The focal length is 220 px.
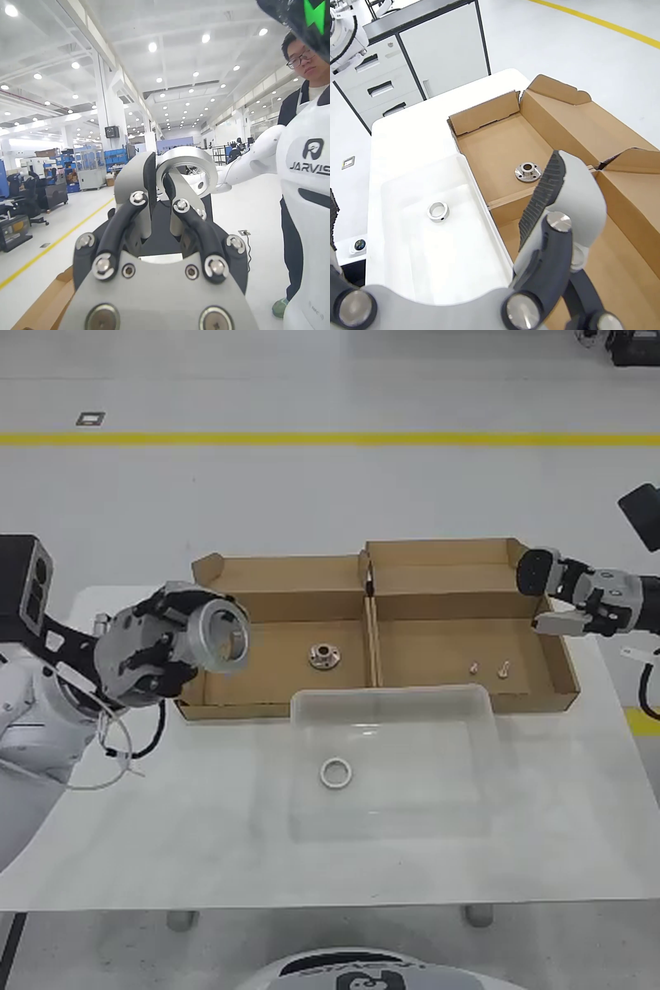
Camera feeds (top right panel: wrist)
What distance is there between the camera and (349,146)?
185.4 centimetres

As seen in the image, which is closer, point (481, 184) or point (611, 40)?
point (481, 184)

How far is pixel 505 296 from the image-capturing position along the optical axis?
0.210 ft

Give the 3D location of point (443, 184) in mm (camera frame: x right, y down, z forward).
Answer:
(-129, 47, 522)

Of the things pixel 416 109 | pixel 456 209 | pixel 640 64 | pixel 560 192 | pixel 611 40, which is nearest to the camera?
pixel 560 192

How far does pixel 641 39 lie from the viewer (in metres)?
2.145

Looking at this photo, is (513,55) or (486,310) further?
(513,55)

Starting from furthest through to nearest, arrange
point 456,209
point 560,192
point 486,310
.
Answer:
point 456,209
point 560,192
point 486,310

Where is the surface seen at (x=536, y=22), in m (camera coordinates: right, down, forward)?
(0.505, -1.772, 2.831)

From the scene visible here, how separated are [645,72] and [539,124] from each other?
1711 millimetres

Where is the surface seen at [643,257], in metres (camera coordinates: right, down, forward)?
(0.235, 0.148, 0.403)

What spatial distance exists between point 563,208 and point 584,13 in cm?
334.1

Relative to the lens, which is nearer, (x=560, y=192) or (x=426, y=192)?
(x=560, y=192)

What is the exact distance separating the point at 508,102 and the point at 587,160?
27.9cm

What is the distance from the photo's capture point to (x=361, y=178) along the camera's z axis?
5.148 ft

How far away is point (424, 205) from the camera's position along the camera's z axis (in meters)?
0.515

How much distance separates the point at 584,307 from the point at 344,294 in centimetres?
7.4

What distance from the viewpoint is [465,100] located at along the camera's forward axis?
2.542 ft

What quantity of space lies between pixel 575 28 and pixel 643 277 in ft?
9.081

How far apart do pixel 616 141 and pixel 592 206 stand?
1.778 feet

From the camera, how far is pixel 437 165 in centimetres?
48.0

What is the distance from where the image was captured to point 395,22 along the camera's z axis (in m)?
0.895

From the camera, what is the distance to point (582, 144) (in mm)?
495
